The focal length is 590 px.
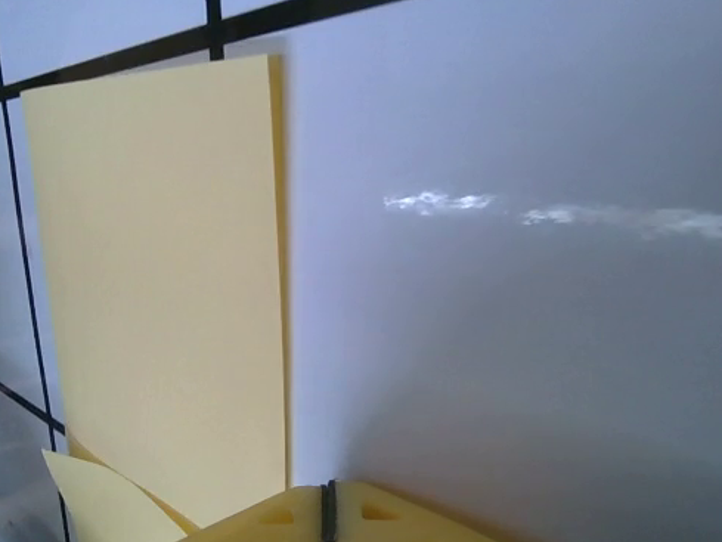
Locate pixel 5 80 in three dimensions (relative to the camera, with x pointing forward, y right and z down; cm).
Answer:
(15.7, -9.9, -5.3)

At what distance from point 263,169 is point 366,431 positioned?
0.045m

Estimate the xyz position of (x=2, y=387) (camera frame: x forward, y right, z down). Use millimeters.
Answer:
(204, -133, 43)

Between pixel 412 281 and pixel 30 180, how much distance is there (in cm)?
12.8

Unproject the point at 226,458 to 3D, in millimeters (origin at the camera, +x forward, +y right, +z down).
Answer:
(115, -27, 38)

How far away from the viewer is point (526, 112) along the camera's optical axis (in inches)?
2.62

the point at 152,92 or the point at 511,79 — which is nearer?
the point at 511,79

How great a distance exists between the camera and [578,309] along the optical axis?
66mm

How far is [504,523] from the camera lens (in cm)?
7.6

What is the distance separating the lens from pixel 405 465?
0.085 meters

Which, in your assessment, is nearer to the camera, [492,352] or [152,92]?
[492,352]

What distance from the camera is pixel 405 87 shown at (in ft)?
0.250

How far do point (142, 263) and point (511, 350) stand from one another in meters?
0.085

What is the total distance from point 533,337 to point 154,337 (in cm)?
8.7

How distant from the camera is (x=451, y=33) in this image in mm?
71

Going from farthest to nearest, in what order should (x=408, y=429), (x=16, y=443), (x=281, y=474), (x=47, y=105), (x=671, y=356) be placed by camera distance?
(x=16, y=443) > (x=47, y=105) > (x=281, y=474) > (x=408, y=429) > (x=671, y=356)

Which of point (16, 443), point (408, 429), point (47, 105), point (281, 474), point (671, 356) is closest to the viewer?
point (671, 356)

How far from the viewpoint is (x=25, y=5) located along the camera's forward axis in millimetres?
141

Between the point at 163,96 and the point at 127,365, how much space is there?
65mm

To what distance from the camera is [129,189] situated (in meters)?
0.123

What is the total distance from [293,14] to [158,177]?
46 millimetres

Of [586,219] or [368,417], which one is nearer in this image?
[586,219]

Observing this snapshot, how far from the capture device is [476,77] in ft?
0.229
